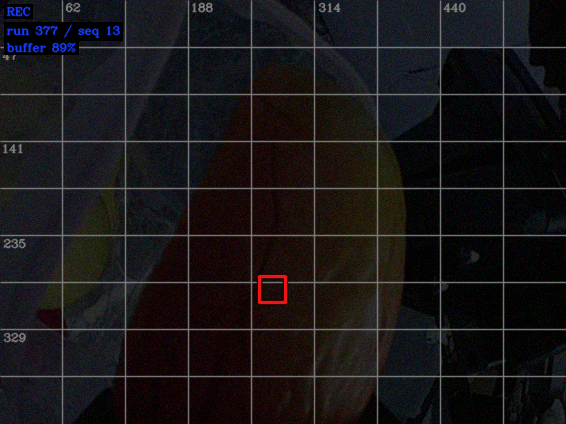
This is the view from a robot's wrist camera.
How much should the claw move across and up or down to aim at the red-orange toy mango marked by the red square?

right by 0.6cm; up by 4.3cm

